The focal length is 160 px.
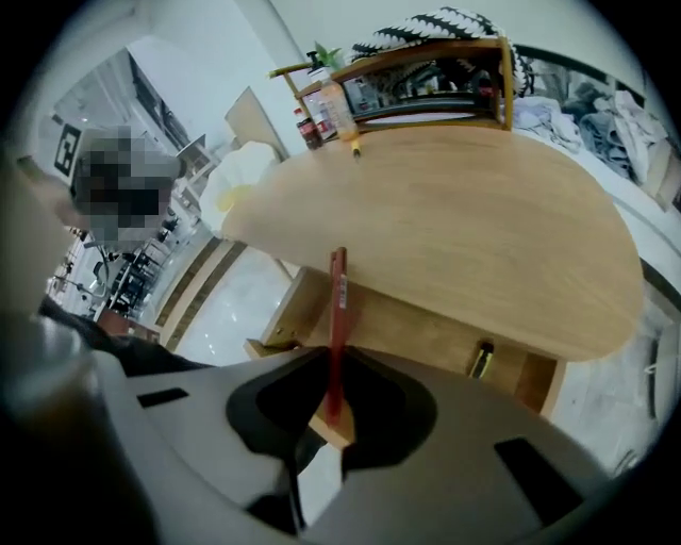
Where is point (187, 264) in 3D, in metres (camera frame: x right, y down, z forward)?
(-1.442, -0.057, 1.224)

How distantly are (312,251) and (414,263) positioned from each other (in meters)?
0.119

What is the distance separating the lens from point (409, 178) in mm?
208

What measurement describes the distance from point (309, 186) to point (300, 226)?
0.137 meters

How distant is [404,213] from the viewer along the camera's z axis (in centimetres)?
17.3

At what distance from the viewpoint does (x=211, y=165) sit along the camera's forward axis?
133.1cm

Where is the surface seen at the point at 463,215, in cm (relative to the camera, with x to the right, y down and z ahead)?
(13.3, -5.8, 14.0)

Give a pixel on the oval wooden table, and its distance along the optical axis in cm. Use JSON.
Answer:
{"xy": [457, 214], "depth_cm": 14.4}

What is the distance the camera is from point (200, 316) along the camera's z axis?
3.501 feet

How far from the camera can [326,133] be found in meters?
0.850

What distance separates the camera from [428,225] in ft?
0.498

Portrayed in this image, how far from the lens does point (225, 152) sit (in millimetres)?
1359

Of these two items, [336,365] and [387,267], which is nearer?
[336,365]

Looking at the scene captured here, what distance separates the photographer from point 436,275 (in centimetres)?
12.2

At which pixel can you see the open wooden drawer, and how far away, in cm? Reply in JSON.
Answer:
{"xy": [427, 332], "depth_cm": 19.1}

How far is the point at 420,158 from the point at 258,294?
3.311 ft

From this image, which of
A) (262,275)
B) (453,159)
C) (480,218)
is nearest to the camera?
(480,218)

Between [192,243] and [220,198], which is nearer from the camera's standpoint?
[220,198]

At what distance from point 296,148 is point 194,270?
1.419 meters
